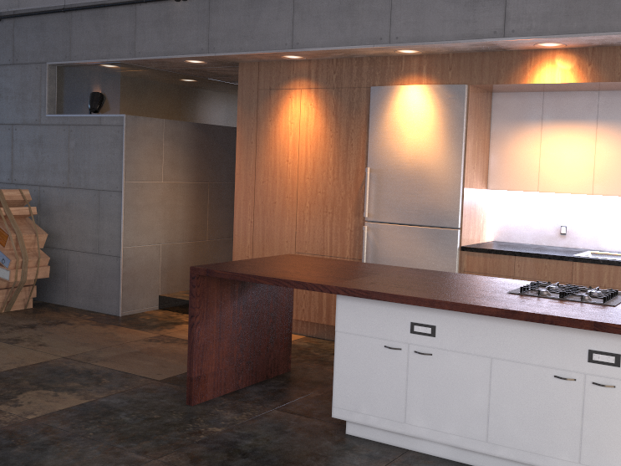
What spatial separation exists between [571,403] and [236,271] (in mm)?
2279

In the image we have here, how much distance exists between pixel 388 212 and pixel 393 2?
72.1 inches

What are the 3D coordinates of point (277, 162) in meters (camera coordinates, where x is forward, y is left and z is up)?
(7.46, 0.33, 0.70)

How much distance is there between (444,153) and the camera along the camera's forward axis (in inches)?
250

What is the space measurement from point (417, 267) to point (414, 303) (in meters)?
2.41

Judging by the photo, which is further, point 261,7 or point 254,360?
point 261,7

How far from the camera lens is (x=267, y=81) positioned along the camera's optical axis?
7.48 meters

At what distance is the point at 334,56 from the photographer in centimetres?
689

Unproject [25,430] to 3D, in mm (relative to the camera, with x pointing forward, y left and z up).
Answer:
(4681, 1721, -1197)

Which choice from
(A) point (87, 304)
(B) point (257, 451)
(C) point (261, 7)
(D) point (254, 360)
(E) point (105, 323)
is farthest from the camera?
(A) point (87, 304)

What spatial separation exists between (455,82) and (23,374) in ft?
13.8

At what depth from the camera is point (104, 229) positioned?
8.20 m

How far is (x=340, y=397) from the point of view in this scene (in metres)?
4.64

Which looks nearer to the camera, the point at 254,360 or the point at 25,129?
the point at 254,360

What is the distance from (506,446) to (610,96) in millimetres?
3457

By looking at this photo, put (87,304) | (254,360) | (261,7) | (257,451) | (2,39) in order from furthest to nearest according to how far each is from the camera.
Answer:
1. (2,39)
2. (87,304)
3. (261,7)
4. (254,360)
5. (257,451)

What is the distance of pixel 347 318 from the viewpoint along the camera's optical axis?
4577 mm

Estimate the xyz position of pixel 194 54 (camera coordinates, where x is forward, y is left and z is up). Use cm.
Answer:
(736, 113, 175)

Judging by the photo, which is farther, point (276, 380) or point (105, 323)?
point (105, 323)

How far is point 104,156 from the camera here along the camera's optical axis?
8.15 m

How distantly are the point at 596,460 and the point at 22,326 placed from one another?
18.7 feet

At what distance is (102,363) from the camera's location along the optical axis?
6.24 metres

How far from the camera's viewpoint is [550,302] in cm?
412
